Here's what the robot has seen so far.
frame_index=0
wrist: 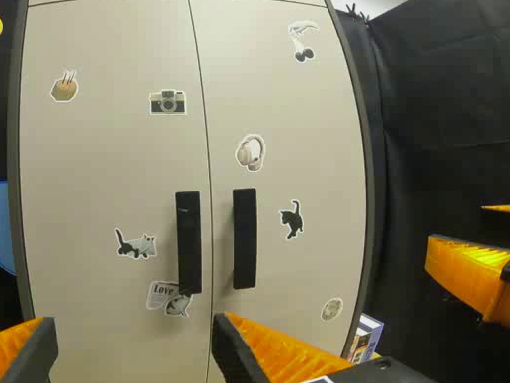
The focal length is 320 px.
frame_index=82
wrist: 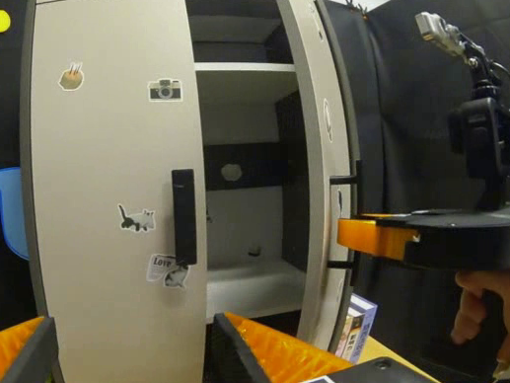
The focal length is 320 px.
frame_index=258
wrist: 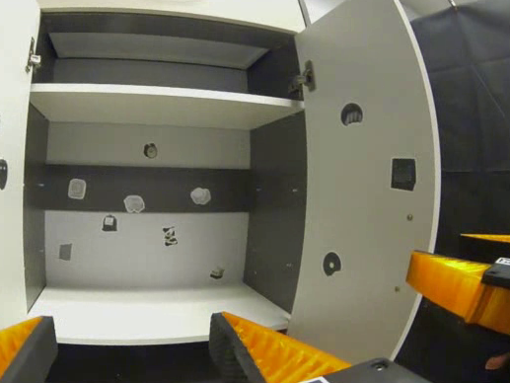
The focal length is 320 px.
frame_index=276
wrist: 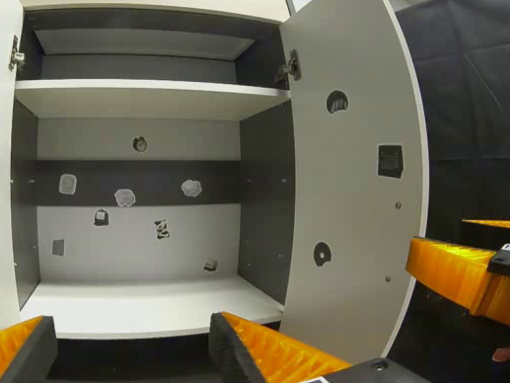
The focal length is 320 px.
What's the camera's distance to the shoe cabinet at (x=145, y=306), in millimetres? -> Looking through the camera, the shoe cabinet at (x=145, y=306) is about 548 millimeters away.
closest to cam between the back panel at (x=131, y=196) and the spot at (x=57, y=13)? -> Between the back panel at (x=131, y=196) and the spot at (x=57, y=13), the one closer to the camera is the spot at (x=57, y=13).
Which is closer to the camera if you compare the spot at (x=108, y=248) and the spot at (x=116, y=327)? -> Of the spot at (x=108, y=248) and the spot at (x=116, y=327), the shallower in depth is the spot at (x=116, y=327).
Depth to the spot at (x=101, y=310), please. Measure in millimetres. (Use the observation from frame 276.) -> The spot at (x=101, y=310) lies at roughly 499 millimeters from the camera.
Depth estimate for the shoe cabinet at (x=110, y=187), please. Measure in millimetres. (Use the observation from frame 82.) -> From the lens, the shoe cabinet at (x=110, y=187) is about 410 millimeters away.
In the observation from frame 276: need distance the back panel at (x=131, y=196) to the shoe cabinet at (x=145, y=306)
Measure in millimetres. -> Measured point to point, the back panel at (x=131, y=196) and the shoe cabinet at (x=145, y=306) are 277 millimeters apart.
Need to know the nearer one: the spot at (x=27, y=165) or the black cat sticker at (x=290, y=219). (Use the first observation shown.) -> For the spot at (x=27, y=165) versus the black cat sticker at (x=290, y=219), closer to the camera is the spot at (x=27, y=165).
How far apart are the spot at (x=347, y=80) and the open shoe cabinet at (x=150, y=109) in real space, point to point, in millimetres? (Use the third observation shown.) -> The open shoe cabinet at (x=150, y=109) lies at a distance from the spot at (x=347, y=80) of about 337 millimeters.
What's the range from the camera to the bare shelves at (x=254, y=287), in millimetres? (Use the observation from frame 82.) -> The depth at the bare shelves at (x=254, y=287) is 657 millimeters.
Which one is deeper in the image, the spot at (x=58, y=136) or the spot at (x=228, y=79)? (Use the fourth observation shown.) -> Comparing the spot at (x=58, y=136) and the spot at (x=228, y=79), the more distant object is the spot at (x=228, y=79).
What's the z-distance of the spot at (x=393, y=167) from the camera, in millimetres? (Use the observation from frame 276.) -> From the lens, the spot at (x=393, y=167) is about 314 millimeters away.
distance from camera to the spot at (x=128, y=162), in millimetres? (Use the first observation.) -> The depth at the spot at (x=128, y=162) is 378 millimeters.
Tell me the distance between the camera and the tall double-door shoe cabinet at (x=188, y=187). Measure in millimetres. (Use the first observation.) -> The camera's distance to the tall double-door shoe cabinet at (x=188, y=187) comes out to 408 millimeters.
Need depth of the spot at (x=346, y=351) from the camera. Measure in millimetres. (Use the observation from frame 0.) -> From where the picture was taken, the spot at (x=346, y=351) is about 539 millimeters away.
